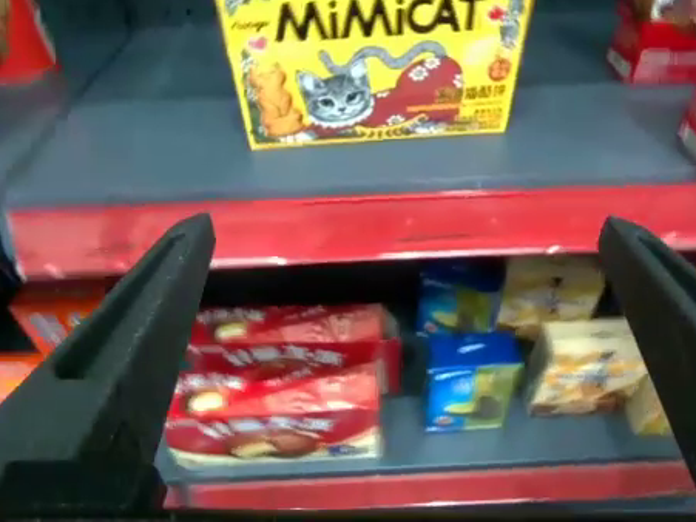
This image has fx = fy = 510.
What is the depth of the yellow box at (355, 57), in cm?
30.8
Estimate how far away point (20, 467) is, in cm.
6.1
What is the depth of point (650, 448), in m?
0.615
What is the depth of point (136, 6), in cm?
50.4
